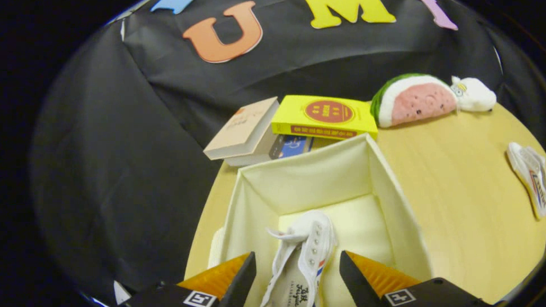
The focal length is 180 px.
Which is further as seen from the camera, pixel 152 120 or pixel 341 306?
pixel 152 120

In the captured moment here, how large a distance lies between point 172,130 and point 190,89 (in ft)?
0.72

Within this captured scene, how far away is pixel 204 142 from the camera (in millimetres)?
861

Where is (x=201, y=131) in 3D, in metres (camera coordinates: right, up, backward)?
(-0.346, 0.128, -0.824)

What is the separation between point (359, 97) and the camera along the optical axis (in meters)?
0.63

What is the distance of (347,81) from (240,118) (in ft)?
1.39

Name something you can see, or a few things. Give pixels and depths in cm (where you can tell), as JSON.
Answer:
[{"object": "open storage box", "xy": [251, 205], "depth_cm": 24.0}, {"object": "watermelon plush", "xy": [414, 100], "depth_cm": 33.6}, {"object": "table", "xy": [459, 205]}]

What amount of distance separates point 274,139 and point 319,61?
1.331 feet

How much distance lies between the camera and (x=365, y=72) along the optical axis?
0.56m

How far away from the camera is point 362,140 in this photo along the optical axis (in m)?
0.19

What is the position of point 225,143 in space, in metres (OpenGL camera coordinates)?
(-0.127, 0.031, -0.471)

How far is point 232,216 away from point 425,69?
886mm

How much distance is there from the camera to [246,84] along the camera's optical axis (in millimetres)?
674

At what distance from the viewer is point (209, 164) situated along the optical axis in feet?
2.92

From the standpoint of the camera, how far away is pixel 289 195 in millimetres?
272

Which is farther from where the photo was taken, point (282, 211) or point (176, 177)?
point (176, 177)

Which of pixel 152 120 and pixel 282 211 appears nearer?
pixel 282 211

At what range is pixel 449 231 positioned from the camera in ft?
0.49
